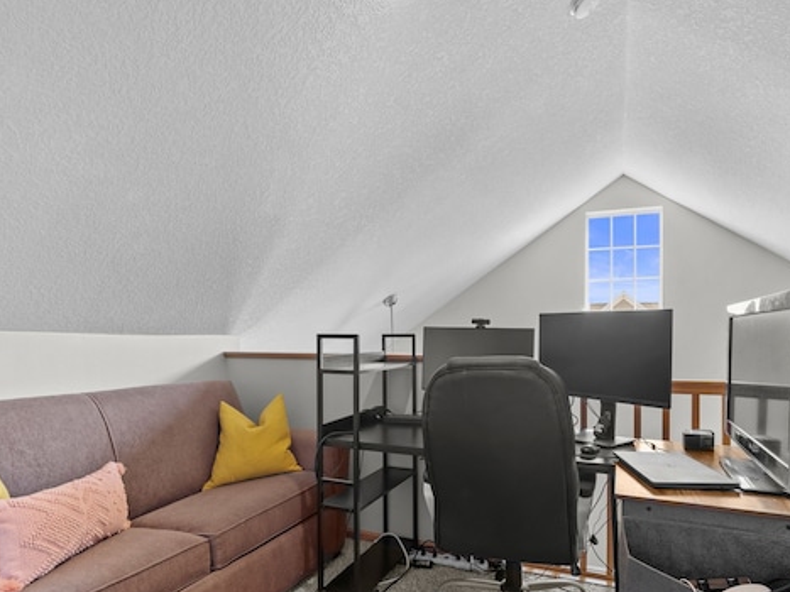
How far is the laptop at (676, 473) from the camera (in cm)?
163.3
